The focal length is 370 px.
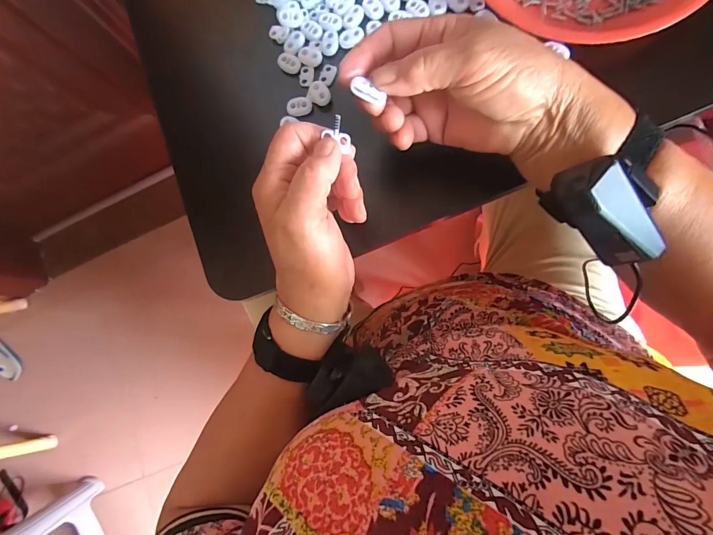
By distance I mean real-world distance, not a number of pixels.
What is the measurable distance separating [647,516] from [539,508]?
0.035 metres

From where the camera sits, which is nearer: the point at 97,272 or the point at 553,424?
the point at 553,424

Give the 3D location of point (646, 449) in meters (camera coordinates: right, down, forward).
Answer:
(0.114, 0.071, 0.144)

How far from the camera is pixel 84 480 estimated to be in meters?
1.151

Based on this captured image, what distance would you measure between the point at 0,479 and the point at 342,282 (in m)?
1.642

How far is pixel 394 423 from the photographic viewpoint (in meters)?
0.201

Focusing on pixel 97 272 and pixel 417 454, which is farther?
pixel 97 272

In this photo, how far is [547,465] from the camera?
0.515ft

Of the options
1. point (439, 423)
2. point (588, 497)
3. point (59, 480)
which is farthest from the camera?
point (59, 480)

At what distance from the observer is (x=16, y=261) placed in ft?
4.000

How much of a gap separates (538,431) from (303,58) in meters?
0.333

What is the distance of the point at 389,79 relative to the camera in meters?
0.215

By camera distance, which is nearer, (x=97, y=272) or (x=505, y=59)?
(x=505, y=59)

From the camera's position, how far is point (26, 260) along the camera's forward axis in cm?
124.2

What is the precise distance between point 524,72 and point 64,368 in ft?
5.102

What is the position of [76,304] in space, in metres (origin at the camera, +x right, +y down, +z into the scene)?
(-0.946, 0.126, 1.241)

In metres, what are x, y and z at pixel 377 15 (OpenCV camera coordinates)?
(0.018, -0.220, 0.321)

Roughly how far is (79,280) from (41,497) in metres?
0.700

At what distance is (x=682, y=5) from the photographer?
0.263m

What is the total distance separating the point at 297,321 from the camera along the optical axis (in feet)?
0.773

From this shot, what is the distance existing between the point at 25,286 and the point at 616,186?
170.7cm

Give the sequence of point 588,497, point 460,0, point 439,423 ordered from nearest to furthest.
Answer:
point 588,497 → point 439,423 → point 460,0

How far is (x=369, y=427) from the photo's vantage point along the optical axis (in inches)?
8.02
